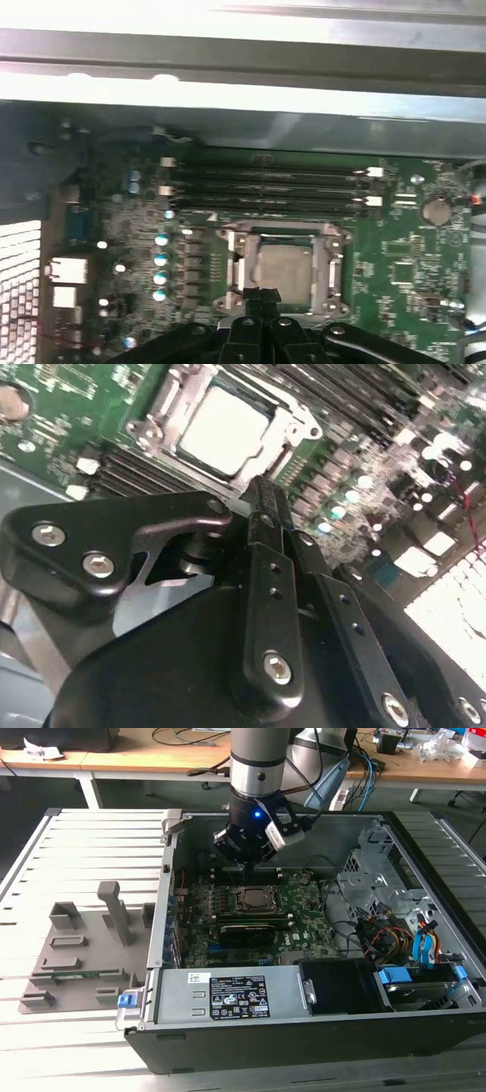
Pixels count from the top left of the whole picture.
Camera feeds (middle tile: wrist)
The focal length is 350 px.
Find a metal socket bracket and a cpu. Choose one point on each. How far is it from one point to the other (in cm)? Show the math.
Metal socket bracket: at (159, 399), depth: about 19.9 cm
Cpu: at (225, 429), depth: about 20.4 cm
Offset across the image: about 4.1 cm
Depth offset = 20.4 - 19.9 = 0.5 cm
Distance = sqrt(offset across the image^2 + depth offset^2) = sqrt(4.1^2 + 0.5^2) = 4.1 cm
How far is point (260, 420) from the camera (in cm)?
20.3
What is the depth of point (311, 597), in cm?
9.8
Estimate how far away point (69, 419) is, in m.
0.21
